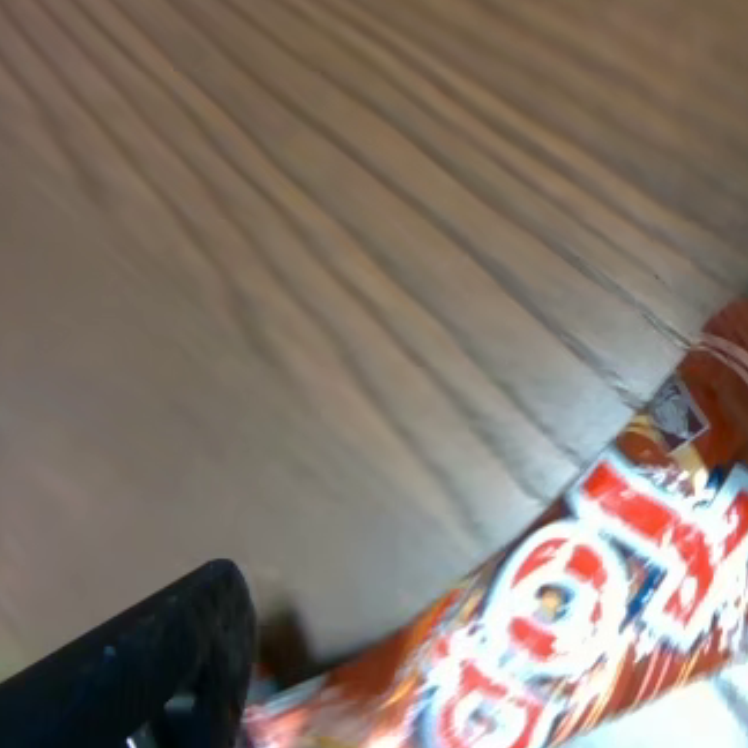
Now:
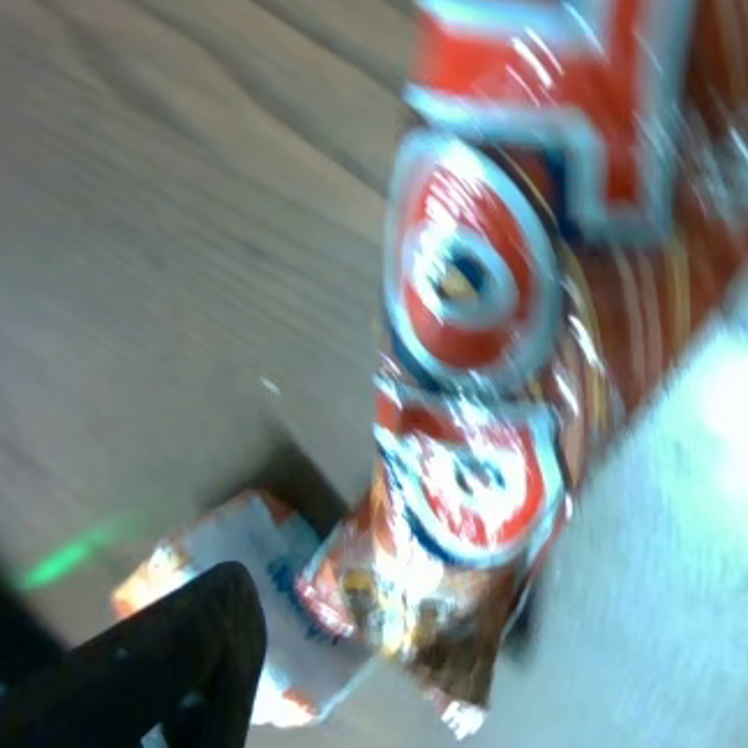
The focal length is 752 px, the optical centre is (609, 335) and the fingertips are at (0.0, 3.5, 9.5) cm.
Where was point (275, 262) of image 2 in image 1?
[320, 483]
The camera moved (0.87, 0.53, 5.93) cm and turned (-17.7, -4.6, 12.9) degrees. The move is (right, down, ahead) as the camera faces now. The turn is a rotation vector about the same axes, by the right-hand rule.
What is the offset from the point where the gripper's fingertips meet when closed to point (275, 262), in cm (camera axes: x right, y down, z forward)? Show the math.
Match in image 1: (320, 483)
Lens distortion: small
Without the rotation = (320, 483) rotated by (17.7, 4.6, -12.9) degrees = (406, 301)
Shift in x = 406 − 275 = 131 px
Pixels from centre = 406 − 609 = -203 px
Depth = (focal length × move right − pixels from centre × move ahead) / shift = (752 × 0.87 − (-203) × 5.93) / 131 = (654.24 − (-1203.79)) / 131 = 1858.03 / 131 = 14.2 cm
Right of the camera = (x − centre x) × depth / focal length = (275 − 609) × 14.2 / 752 = -6.3 cm
Down from the camera = (y − centre y) × depth / focal length = (262 − 335) × 14.2 / 752 = -1.4 cm
From the fingertips = (right, down, depth) − fingertips = (-6.3, -1.4, 14.2) − (0.0, 3.5, 9.5) = (-6.3, -4.9, 4.7) cm
Would the fingertips close on that exact spot? no
